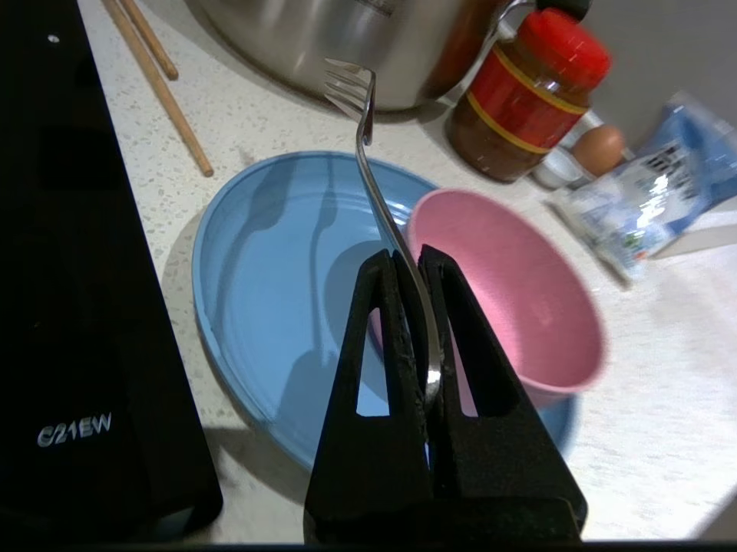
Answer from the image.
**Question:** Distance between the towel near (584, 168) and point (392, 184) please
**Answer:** I'd need a view that shows the towel, and this one doesn't.

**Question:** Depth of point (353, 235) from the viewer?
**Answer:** Close to 280 mm.

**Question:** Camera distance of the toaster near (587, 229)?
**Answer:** I can't find the toaster in this picture.

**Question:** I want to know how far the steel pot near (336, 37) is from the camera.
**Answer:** Somewhere near 322 mm.

